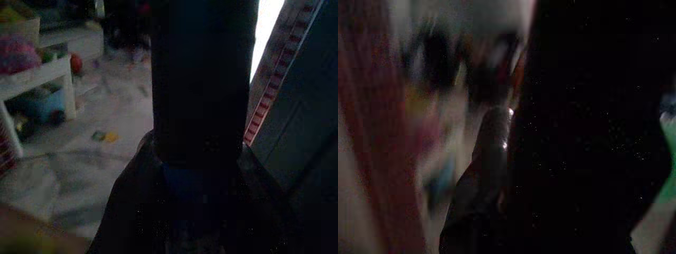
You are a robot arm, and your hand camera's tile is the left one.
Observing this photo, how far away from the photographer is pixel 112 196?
6.3cm

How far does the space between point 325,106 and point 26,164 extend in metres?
1.165

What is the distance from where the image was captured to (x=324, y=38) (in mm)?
301

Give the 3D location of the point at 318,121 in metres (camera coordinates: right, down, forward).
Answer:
(0.249, -0.004, 0.356)

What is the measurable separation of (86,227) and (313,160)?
0.802 meters

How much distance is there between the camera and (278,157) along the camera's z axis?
1.386 ft

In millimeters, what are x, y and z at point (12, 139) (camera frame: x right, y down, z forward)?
(-690, 62, 942)

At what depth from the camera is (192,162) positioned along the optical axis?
62 mm

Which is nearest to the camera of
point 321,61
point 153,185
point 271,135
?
point 153,185

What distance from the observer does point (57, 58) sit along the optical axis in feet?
3.617

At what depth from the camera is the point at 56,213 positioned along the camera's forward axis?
851 millimetres

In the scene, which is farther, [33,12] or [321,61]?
[33,12]

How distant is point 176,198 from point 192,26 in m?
0.052

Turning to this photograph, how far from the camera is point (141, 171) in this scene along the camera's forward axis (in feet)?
0.213

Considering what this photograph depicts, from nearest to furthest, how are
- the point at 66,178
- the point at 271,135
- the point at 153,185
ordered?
the point at 153,185
the point at 271,135
the point at 66,178

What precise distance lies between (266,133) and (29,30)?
117.1 cm

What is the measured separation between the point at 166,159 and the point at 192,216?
0.021m

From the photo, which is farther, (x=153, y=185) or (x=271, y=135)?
(x=271, y=135)

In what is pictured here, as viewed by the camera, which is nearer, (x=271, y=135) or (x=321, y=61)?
(x=321, y=61)

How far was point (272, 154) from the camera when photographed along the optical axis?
16.71 inches

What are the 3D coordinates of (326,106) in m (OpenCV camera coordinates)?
(0.250, -0.029, 0.338)

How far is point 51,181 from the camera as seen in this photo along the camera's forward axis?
0.959m

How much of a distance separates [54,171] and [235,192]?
1.113 meters
